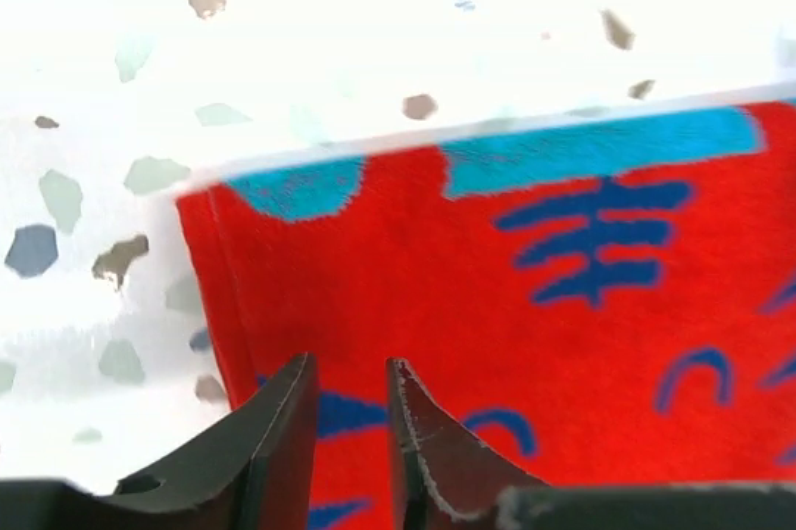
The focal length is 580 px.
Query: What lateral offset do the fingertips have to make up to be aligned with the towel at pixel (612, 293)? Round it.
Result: Right 0.09 m.
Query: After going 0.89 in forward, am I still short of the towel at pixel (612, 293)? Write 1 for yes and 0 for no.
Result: 1
